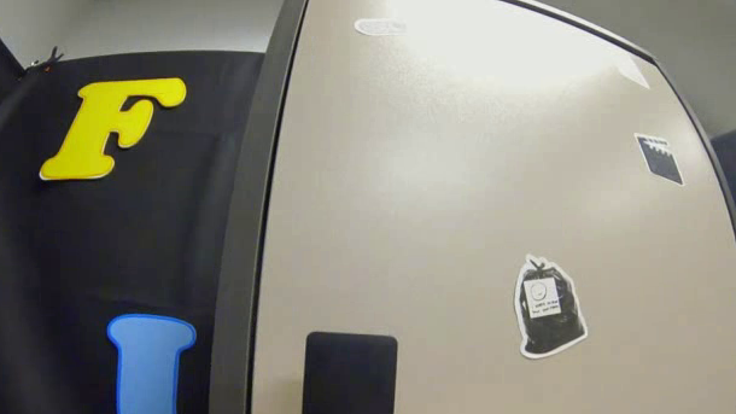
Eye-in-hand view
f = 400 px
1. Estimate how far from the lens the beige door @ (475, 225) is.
7.4 in
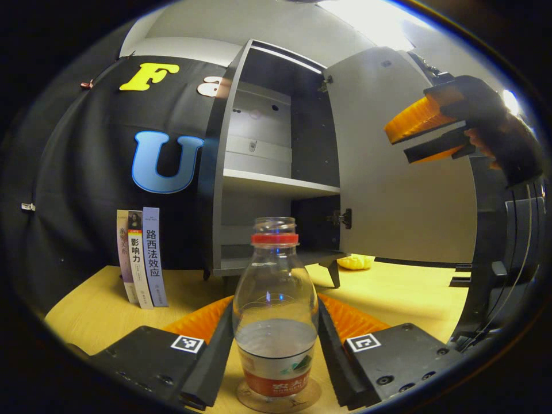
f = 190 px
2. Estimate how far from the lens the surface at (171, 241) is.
26.6 in
